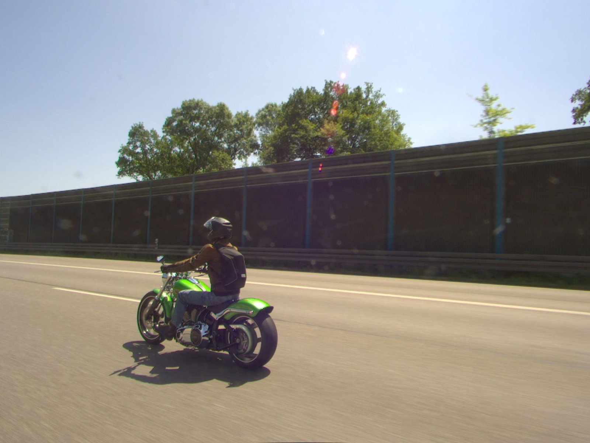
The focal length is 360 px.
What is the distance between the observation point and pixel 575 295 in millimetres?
8999

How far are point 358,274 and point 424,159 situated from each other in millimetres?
5253

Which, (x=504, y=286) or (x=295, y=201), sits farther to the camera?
(x=295, y=201)

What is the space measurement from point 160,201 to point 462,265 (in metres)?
18.3

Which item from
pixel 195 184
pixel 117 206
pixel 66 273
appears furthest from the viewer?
pixel 117 206

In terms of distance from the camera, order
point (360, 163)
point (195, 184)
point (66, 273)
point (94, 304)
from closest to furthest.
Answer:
1. point (94, 304)
2. point (66, 273)
3. point (360, 163)
4. point (195, 184)

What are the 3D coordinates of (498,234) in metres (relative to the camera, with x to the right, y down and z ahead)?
(7.38, 0.46, 12.97)

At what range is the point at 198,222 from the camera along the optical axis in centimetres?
2128

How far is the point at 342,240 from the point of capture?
16255mm

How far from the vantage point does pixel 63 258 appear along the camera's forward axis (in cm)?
2181

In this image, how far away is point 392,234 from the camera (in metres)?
15.1

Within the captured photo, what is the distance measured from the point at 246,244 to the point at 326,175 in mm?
13247

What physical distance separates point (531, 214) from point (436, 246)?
3.33 metres

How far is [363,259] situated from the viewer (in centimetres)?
1422

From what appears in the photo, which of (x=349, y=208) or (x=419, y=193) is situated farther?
(x=349, y=208)

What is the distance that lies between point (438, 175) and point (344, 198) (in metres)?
4.13

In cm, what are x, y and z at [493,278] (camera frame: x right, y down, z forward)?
(665, 184, 1197)

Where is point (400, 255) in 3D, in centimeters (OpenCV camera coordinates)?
(400, 124, 1362)

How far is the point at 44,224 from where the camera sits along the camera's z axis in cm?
3097

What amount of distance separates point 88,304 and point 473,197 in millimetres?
12691

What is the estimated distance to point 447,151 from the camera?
1411 cm

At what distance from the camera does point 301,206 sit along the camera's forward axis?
17.5 m

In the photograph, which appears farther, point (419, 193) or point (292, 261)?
point (292, 261)
